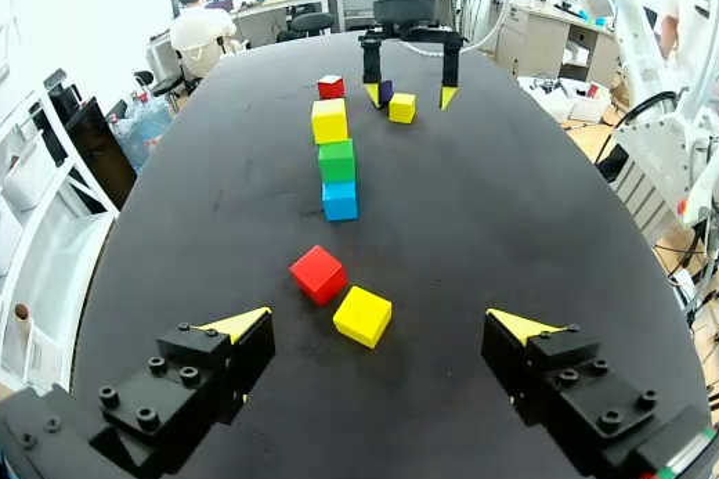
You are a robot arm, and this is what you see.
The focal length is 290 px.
How wide is the green cube @ (x=333, y=155), so I know how far to open the claw, in cm? No need to be exact. Answer: ~3cm.
what depth is the red cube @ (x=318, y=273) at
I need it in cm. No need to be exact. Answer: ~21cm.
Tell me the width of the red cube @ (x=318, y=273) in the real world. I need it in cm. No need to be exact. Answer: ~4cm.
